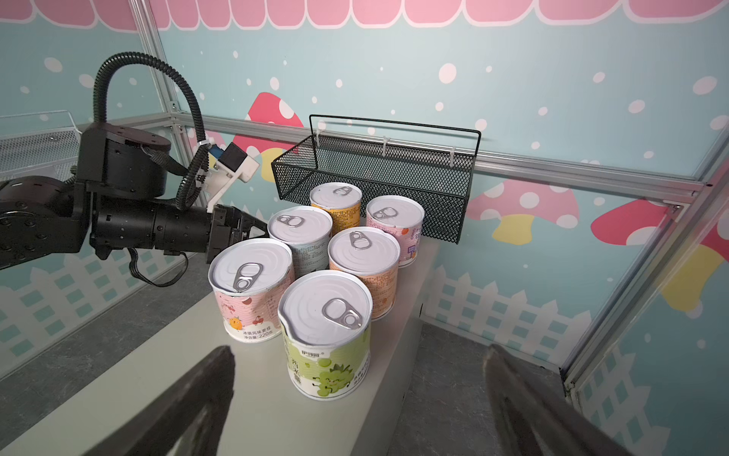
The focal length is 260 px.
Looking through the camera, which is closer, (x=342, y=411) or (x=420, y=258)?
(x=342, y=411)

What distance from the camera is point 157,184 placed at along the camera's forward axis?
0.287 metres

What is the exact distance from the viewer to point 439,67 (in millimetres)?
475

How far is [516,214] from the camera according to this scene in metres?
0.518

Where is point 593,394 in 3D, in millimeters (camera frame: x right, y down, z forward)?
(497, 350, 539)

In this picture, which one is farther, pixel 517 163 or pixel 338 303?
pixel 517 163

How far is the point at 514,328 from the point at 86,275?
3.756ft

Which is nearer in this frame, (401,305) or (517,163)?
(401,305)

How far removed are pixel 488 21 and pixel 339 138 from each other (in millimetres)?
330

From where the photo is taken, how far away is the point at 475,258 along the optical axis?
0.596 m

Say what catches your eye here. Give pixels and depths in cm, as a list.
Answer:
- green can (328, 336): 18.3 cm

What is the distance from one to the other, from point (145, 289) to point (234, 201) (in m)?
0.351

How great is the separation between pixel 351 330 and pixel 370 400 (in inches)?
2.51

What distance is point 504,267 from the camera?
0.575 metres

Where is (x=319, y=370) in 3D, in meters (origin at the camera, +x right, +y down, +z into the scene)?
(-0.028, 0.104, 0.185)

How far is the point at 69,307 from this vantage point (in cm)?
68.6

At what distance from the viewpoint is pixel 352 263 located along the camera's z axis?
9.75 inches

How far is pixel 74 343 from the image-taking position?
0.616 meters
